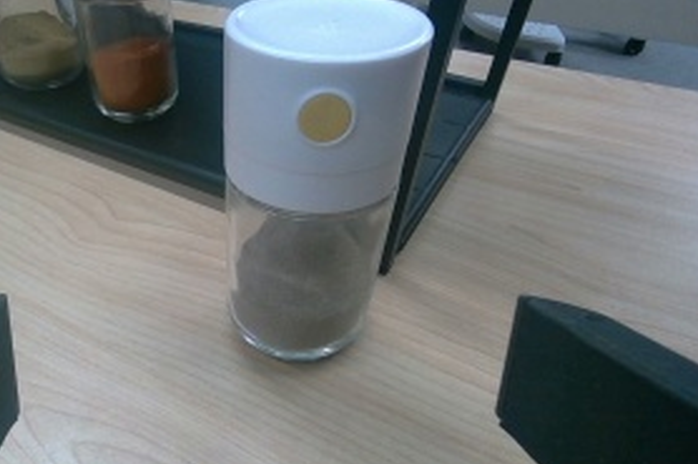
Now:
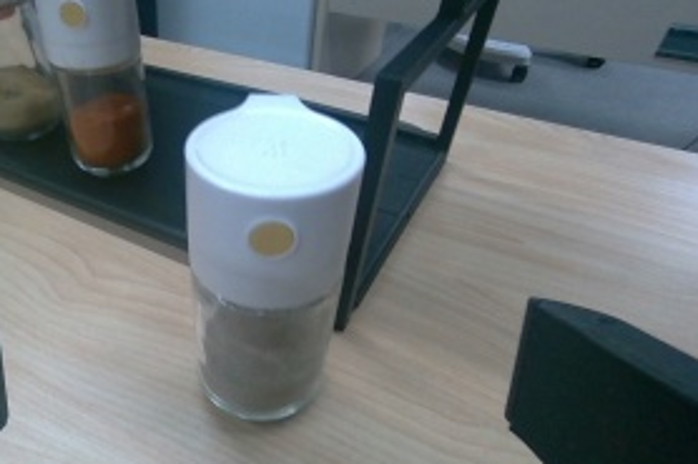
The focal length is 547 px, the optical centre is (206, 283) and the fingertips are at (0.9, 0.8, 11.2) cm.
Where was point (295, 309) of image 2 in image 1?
[347, 214]
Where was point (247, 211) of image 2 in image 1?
[298, 82]
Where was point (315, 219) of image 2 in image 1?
[375, 95]
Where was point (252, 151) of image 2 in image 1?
[303, 24]
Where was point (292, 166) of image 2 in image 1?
[349, 36]
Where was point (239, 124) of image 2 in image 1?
[287, 3]
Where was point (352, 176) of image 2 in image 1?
[420, 46]
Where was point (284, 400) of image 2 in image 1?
[325, 336]
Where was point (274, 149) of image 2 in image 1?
[327, 23]
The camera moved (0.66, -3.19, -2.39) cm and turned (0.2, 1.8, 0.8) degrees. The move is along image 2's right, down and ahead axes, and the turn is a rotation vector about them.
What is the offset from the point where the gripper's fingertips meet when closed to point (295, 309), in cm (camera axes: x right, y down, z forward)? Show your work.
Same point in image 1: (347, 214)
Lens distortion: small
With the camera's turn undone = (347, 214) rotated by (-0.2, -1.8, -0.8) degrees = (328, 215)
Disparity in y = 215 - 309 = -94 px
Pixels from centre = 215 - 283 = -68 px
Depth = (focal length * move down - pixels from centre * move ahead) / disparity = (547 * (-3.19) - (-68) * (-2.39)) / (-94) = (-1744.93 - 162.52) / (-94) = -1907.45 / (-94) = 20.3 cm
Right of the camera = (x - centre x) * depth / focal length = (295 - 206) * 20.3 / 547 = 3.3 cm
Down from the camera = (y - centre y) * depth / focal length = (309 - 283) * 20.3 / 547 = 1.0 cm
Offset = (right, down, depth) - fingertips = (3.3, 1.0, 20.3) - (0.9, 0.8, 11.2) = (2.4, 0.2, 9.1) cm
Between the fingers? no
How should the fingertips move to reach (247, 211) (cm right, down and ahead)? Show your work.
Same point in image 1: (298, 82)
Lens distortion: small
With the camera's turn undone = (298, 82) rotated by (-0.2, -1.8, -0.8) degrees = (278, 84)
Disparity in y = 84 - 211 = -127 px
Pixels from centre = 84 - 283 = -199 px
Depth = (focal length * move down - pixels from centre * move ahead) / disparity = (547 * (-3.19) - (-199) * (-2.39)) / (-127) = (-1744.93 - 475.61) / (-127) = -2220.54 / (-127) = 17.5 cm
Right of the camera = (x - centre x) * depth / focal length = (247 - 206) * 17.5 / 547 = 1.3 cm
Down from the camera = (y - centre y) * depth / focal length = (211 - 283) * 17.5 / 547 = -2.3 cm
Offset = (right, down, depth) - fingertips = (1.3, -2.3, 17.5) - (0.9, 0.8, 11.2) = (0.4, -3.1, 6.3) cm
Between the fingers? no
